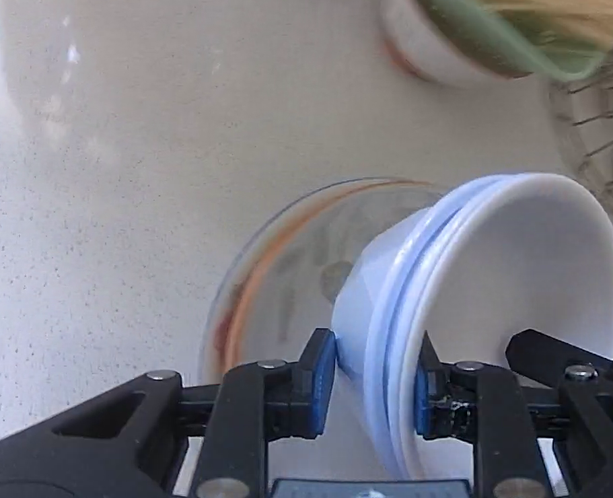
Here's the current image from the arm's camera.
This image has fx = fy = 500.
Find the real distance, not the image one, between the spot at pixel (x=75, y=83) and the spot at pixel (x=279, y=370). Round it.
Approximately 8 in

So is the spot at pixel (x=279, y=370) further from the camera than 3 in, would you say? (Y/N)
Y

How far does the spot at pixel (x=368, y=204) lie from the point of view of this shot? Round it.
Approximately 9 in

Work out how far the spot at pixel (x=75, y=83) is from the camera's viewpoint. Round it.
Approximately 9 in

